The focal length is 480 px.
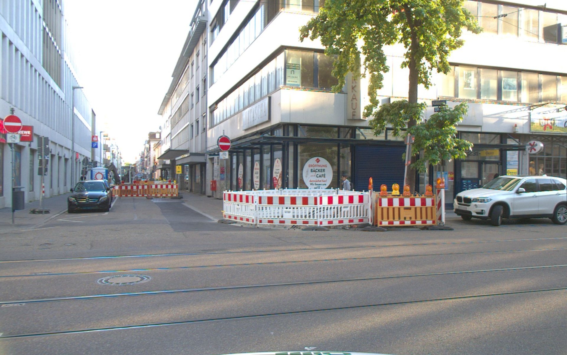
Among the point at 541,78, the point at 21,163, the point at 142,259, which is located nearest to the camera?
the point at 142,259

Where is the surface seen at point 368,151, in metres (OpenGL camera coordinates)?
(3.66, 0.99, -21.57)

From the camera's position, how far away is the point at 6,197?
2283cm

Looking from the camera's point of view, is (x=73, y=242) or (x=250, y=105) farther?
(x=250, y=105)

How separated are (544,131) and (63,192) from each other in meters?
36.3

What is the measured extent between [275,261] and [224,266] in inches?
41.7

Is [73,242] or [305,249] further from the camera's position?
[73,242]

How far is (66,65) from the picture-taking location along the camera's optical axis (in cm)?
4192

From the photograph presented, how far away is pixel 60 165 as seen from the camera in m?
40.6

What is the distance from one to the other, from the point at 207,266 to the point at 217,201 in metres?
22.9

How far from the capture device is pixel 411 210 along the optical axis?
1555 centimetres

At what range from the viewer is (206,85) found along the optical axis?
38.6m

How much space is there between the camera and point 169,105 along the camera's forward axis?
79.5 m

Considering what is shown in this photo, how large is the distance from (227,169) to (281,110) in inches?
550

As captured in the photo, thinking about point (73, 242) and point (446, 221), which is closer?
point (73, 242)

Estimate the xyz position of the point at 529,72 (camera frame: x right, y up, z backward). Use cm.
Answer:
(1244, 500, -2456)

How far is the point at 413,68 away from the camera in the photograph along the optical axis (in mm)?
17146

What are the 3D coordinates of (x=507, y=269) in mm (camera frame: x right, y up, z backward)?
(3815, -1576, -8297)

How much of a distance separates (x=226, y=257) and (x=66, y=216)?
1450 centimetres

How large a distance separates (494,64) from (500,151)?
4.12m

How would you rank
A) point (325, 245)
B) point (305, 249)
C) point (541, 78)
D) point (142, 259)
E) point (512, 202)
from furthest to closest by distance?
point (541, 78) → point (512, 202) → point (325, 245) → point (305, 249) → point (142, 259)

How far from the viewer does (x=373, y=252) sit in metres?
9.97

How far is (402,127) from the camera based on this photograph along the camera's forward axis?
17.8 m
